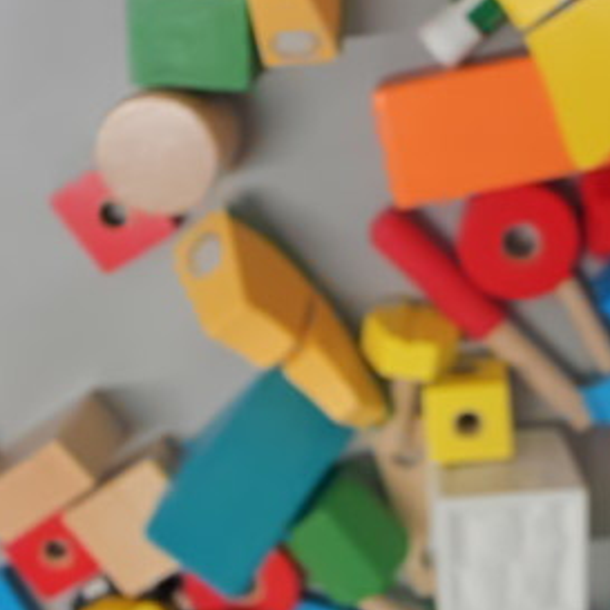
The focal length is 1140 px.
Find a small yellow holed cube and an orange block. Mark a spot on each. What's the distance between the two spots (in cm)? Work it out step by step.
Small yellow holed cube: at (470, 418), depth ≈ 44.5 cm
Orange block: at (470, 130), depth ≈ 40.6 cm
Offset in the image plane ≈ 10.9 cm
Depth offset = 44.5 − 40.6 = 3.9 cm
Distance = √(offset in the image plane² + depth offset²) = √(10.9² + 3.9²) = 11.6 cm
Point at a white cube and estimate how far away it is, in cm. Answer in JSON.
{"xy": [510, 544], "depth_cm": 42.1}
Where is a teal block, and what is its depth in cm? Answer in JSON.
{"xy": [246, 474], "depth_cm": 43.4}
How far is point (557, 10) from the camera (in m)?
0.37
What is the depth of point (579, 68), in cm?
37.2
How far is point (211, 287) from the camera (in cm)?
40.8
